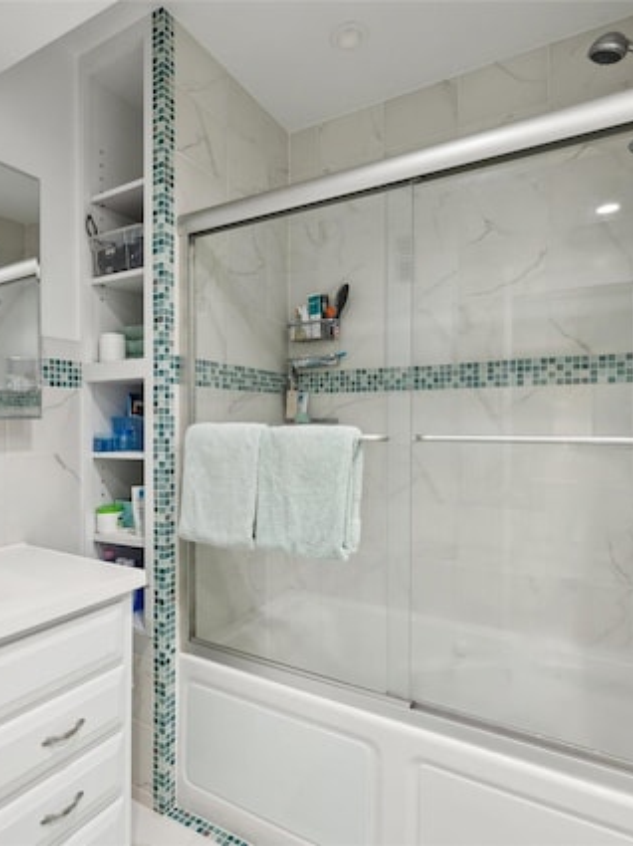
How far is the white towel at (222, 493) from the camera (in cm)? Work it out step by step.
Edges: (226, 422), (212, 546)
True size ≈ 36.7 cm
Apparent size = √((226 - 212)² + (546 - 422)²) = 125 px
Focal length ≈ 520 px
Distance from the camera = focal length · true size / apparent size = 520 · 36.7 / 125 = 152.7 cm
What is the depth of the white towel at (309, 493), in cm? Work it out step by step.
Edges: (309, 424), (309, 556)
True size ≈ 35.8 cm
Apparent size = 556 - 424 = 132 px
Distance from the camera = focal length · true size / apparent size = 520 · 35.8 / 132 = 141.0 cm
